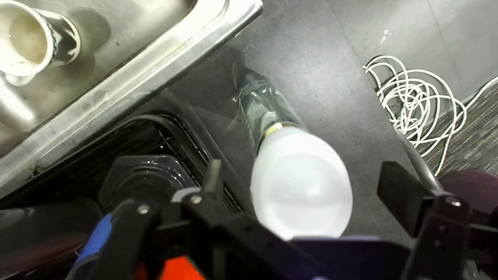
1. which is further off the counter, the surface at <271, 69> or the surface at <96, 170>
the surface at <96, 170>
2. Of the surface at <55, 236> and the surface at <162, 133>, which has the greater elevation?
the surface at <55, 236>
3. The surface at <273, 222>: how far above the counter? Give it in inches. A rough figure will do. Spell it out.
nine inches
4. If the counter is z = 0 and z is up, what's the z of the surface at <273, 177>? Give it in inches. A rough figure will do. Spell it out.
nine inches
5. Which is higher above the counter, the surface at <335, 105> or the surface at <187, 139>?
the surface at <187, 139>
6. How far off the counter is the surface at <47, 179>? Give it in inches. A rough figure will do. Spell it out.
two inches
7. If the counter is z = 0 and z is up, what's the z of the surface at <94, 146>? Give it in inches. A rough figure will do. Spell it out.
two inches
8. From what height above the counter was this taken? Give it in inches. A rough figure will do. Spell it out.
thirteen inches
